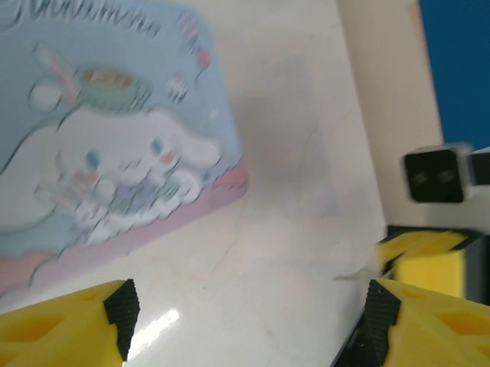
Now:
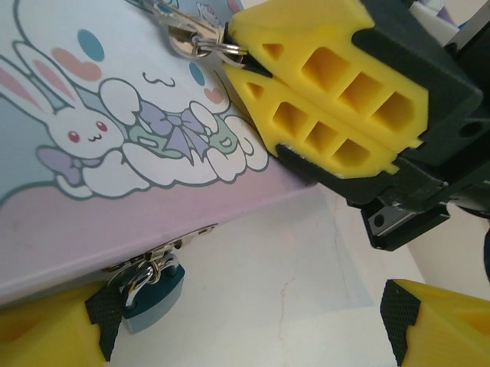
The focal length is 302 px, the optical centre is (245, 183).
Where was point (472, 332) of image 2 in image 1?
on the gripper
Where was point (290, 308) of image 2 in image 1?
[249, 208]
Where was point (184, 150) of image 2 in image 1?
moved
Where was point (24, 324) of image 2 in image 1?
on the gripper
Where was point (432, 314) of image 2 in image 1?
on the gripper
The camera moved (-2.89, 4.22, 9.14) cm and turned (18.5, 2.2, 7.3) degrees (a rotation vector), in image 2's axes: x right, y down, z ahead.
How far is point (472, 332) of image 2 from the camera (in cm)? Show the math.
Same point in image 1: it moves with the camera, so can't triangulate
Depth by eye ~ 6.0 cm
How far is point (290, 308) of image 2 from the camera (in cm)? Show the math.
Same point in image 1: (249, 208)
Lens distortion: small
With the camera's turn undone = (249, 208) rotated by (-18.5, -2.2, -7.3) degrees = (247, 312)
Disparity in x = 247 - 290 = -43 px
Pixels from centre = 247 - 245 = 2 px
Depth = (focal length * move right - pixels from centre * move ahead) / disparity = (302 * (-2.89) - 2 * 9.14) / (-43) = (-872.78 - 18.28) / (-43) = -891.06 / (-43) = 20.7 cm
